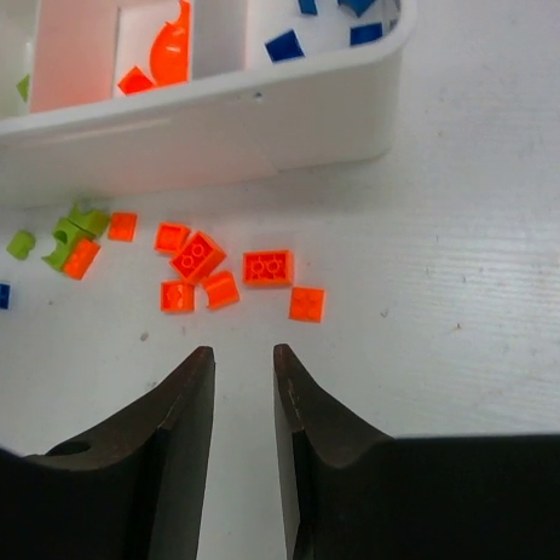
If you're looking at the loose orange bricks seen at <270, 266> in the image and want to look at the worktop seen at <500, 242> next, which way do you shift your gaze, left or right?
Answer:
right
Someone behind the camera has a finger on the loose orange bricks seen at <270, 266>. Should I tell them to slide it right or left to reach the worktop seen at <500, 242>?
Answer:
right
